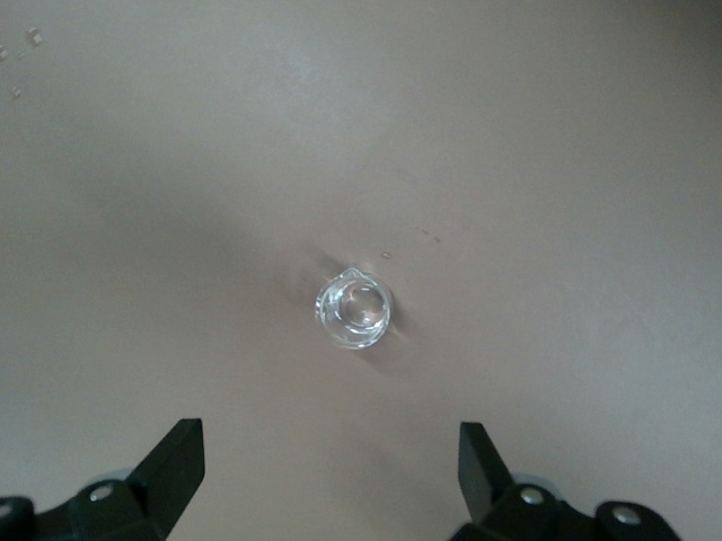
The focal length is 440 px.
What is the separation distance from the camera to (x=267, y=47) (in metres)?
0.337

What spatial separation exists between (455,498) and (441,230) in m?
0.206

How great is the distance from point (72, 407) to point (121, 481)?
13.09 inches

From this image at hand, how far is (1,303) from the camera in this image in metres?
0.379

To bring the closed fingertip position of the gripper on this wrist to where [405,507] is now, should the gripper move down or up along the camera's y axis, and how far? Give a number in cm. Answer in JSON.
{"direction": "down", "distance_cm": 12.4}

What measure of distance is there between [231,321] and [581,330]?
0.874 feet

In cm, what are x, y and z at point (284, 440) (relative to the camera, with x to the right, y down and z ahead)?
(-6.3, 13.5, 34.9)

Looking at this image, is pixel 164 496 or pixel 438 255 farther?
pixel 438 255

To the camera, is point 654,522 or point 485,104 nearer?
point 654,522

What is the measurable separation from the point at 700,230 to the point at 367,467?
298mm

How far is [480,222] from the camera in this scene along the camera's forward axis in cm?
32.2

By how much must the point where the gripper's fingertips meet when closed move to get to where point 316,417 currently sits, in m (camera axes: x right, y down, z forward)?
(-0.027, 0.055, 0.181)

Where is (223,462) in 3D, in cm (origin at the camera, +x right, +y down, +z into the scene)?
(-11.5, 15.7, 35.7)

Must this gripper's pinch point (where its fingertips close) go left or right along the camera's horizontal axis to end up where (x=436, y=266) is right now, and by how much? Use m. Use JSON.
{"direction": "right", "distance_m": 0.065}

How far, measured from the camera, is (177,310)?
14.04 inches

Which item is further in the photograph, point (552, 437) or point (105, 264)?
point (105, 264)

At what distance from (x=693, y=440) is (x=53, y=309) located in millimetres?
514

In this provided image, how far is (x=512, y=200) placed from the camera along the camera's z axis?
31.8cm

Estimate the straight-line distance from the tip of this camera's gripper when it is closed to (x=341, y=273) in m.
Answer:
0.182

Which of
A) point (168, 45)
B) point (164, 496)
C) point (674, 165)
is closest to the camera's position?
point (164, 496)

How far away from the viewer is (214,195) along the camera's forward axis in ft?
1.142

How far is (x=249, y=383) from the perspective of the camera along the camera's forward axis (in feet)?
1.151

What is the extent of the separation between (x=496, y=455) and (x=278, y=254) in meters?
0.251

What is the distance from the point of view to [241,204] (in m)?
0.345

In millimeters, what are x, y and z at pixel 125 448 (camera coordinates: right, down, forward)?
(-203, 150, 369)

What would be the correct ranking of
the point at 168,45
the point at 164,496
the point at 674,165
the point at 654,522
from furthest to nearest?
the point at 168,45 → the point at 674,165 → the point at 164,496 → the point at 654,522

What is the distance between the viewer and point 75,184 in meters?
0.365
